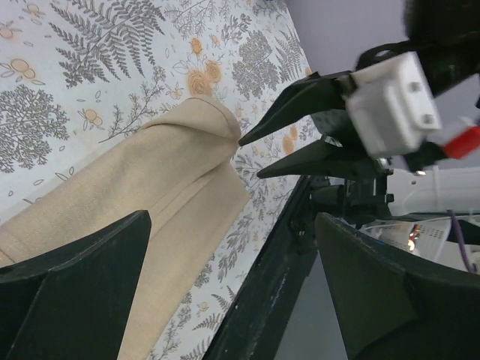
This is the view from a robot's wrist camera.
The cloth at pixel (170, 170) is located 175 millimeters from the end effector's fingertips.
